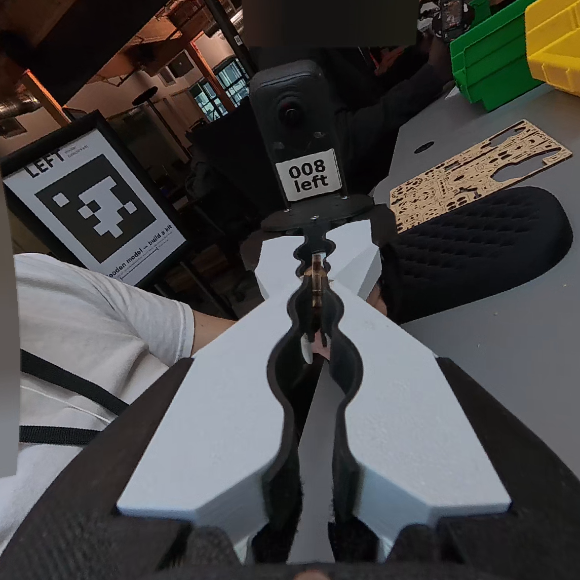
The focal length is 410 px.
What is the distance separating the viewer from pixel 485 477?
0.064m

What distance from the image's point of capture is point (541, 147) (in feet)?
1.316

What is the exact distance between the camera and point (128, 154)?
85.0 cm

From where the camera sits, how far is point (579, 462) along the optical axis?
0.512 ft

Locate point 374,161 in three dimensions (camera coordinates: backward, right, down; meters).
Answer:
(-0.992, 0.210, -0.308)

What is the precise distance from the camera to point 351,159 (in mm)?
961

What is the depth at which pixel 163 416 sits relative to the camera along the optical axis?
8.1cm

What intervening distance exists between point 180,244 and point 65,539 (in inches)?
34.55

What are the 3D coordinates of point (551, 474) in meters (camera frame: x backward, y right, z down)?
(-0.064, 0.044, 0.031)

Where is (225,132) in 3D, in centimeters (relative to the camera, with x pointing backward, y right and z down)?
(-135.0, -19.5, -49.7)

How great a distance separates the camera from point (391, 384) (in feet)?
0.280

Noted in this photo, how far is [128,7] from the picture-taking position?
4986 millimetres

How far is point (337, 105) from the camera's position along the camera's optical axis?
95.3 cm
